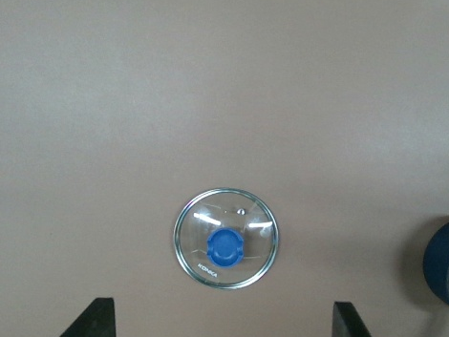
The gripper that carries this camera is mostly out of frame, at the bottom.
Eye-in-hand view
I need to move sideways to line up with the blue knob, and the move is 1.0 inches to the left.
